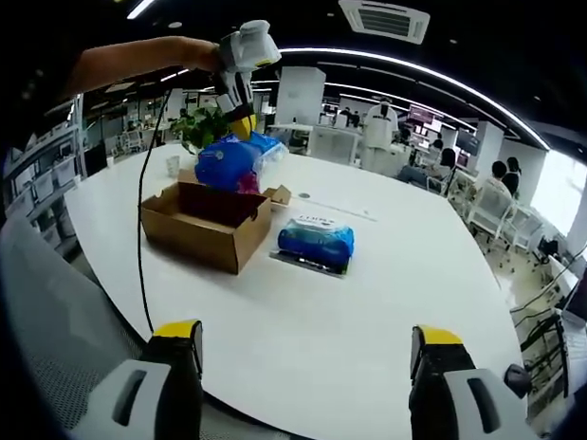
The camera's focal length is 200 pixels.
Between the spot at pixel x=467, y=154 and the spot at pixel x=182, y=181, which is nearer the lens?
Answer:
the spot at pixel x=182, y=181
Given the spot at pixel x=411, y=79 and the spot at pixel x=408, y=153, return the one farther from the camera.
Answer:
the spot at pixel x=411, y=79
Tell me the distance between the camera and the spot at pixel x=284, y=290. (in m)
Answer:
0.33m
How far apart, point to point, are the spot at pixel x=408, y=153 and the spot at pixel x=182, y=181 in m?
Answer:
3.35m
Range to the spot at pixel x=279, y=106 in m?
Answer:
5.10m
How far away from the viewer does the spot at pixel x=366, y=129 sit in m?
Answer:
2.48m
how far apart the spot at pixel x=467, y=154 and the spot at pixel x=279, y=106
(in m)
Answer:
4.84m
